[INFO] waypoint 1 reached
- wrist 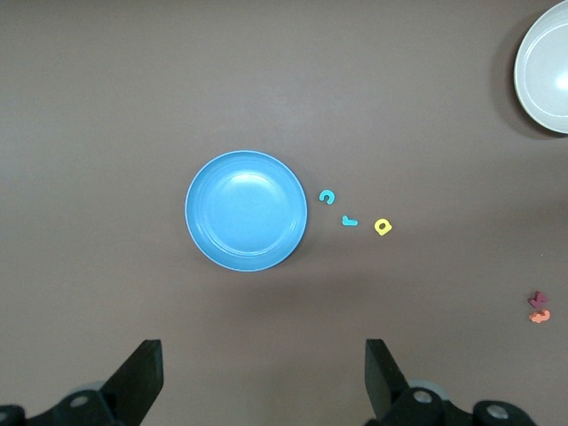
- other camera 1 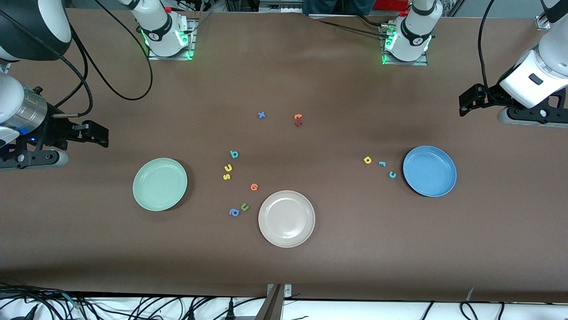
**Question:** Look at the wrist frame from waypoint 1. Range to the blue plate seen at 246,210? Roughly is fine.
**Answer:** About 58 cm

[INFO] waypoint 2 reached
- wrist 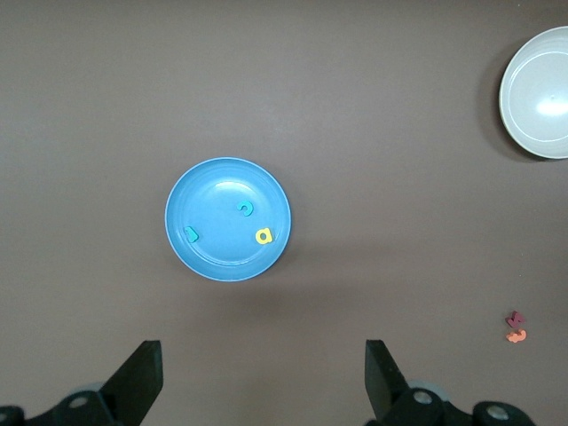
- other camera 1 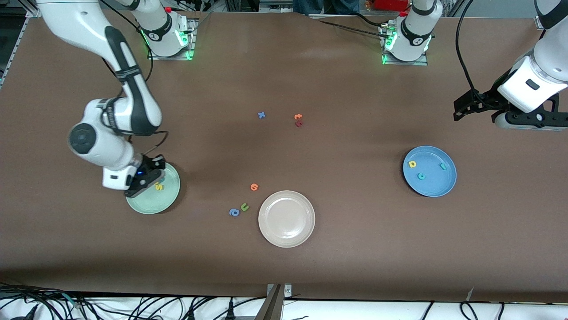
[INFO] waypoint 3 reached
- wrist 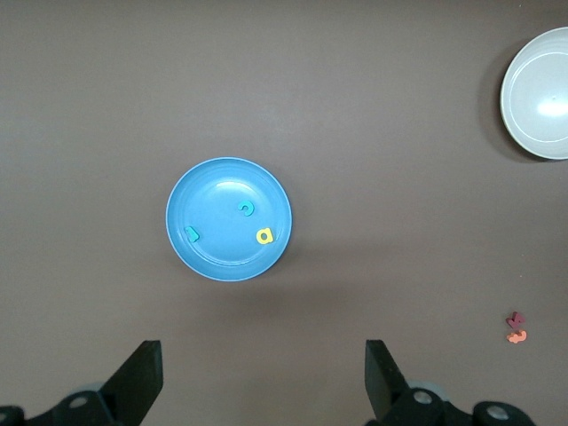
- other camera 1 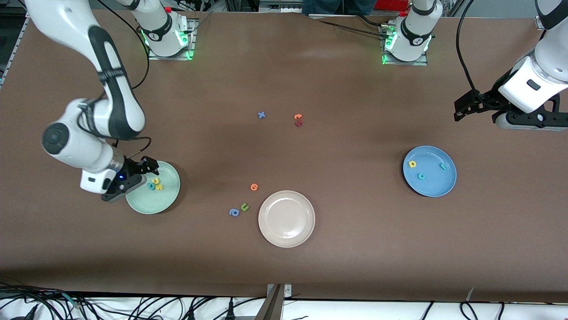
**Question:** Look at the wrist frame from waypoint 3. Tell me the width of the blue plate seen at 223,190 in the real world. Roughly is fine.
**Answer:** About 20 cm

